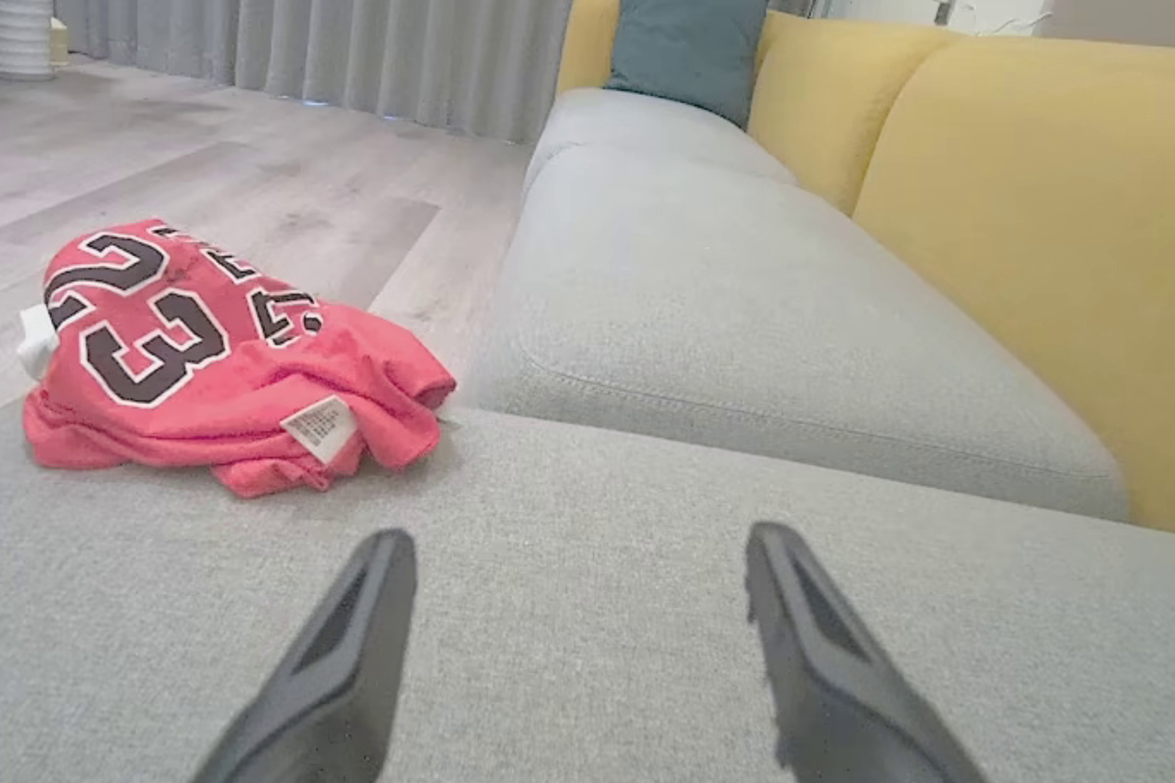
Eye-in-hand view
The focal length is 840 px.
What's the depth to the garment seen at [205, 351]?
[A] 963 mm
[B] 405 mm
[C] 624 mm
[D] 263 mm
B

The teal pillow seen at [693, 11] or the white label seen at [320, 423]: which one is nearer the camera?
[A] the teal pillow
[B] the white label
B

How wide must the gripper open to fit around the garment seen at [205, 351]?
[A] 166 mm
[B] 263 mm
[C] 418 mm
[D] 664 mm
A

